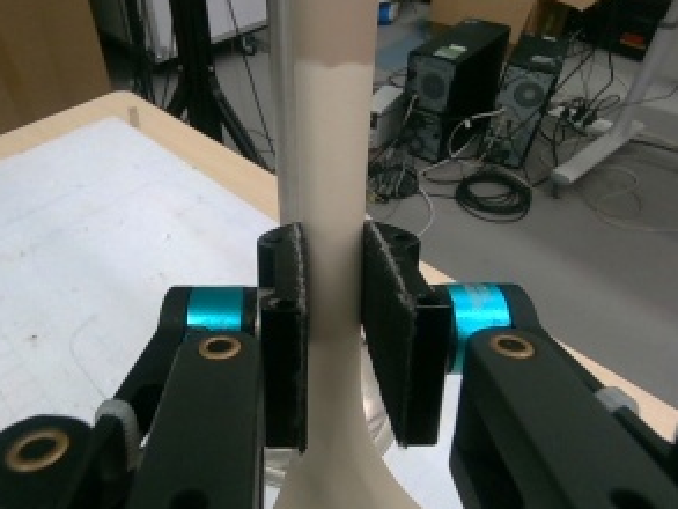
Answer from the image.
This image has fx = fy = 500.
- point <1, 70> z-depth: 159.6 centimeters
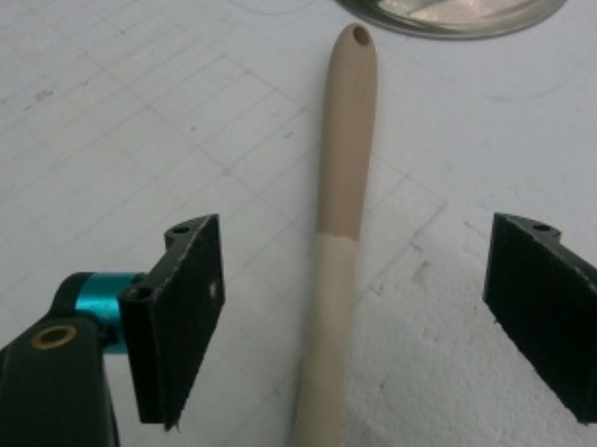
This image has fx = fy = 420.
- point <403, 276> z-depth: 15.1 centimeters
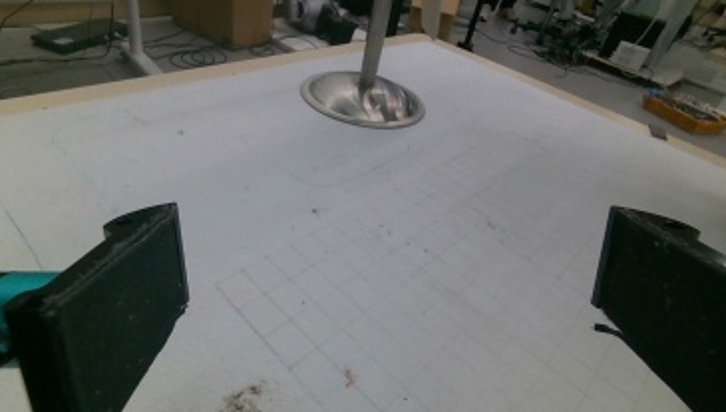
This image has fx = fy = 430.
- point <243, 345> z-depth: 23.3 centimeters
